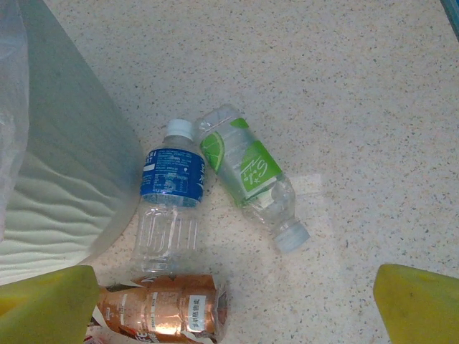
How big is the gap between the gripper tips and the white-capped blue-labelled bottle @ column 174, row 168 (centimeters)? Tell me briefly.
Roughly 18.9 centimetres.
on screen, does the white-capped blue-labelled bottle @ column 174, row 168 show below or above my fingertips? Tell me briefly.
In the photo, the white-capped blue-labelled bottle @ column 174, row 168 is above the fingertips.
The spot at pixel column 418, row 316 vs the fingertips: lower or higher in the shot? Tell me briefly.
The spot at pixel column 418, row 316 is lower in the shot.
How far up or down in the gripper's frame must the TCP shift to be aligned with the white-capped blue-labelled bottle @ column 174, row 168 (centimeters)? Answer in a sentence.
The gripper should go 4.2 centimetres down.
